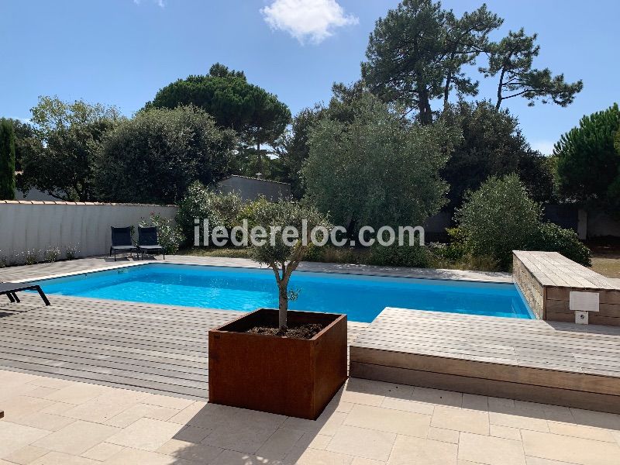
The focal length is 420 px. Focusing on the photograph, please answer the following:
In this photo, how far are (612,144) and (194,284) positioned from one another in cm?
1776

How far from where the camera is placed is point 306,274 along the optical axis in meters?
10.5

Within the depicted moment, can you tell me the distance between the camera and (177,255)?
13164mm

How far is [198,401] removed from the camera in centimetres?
320

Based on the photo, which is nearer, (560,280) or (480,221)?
(560,280)

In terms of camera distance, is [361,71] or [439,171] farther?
[361,71]

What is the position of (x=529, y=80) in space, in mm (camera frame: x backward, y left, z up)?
(-21125, -11026, 7642)

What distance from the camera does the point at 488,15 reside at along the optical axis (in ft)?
70.8

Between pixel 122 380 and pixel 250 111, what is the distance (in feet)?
73.8

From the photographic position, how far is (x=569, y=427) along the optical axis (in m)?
2.84

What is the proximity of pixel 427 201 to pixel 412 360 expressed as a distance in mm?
9334

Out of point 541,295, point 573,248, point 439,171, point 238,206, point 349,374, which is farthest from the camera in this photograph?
point 439,171

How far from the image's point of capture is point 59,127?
19.2 m

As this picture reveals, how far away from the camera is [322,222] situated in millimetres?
3680

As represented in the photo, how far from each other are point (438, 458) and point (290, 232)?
73.1 inches

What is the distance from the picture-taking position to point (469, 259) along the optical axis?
35.8ft

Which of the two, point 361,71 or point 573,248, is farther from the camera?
point 361,71

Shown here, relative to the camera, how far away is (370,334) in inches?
160

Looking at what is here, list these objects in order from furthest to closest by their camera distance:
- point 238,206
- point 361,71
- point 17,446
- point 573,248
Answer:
point 361,71
point 238,206
point 573,248
point 17,446

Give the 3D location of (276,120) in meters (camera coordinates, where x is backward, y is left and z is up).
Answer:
(-26.47, 2.12, 7.04)

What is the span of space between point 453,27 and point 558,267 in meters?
19.2

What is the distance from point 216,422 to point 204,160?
15264 mm

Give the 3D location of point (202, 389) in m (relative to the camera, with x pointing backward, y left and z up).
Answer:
(-3.41, 0.87, -1.27)
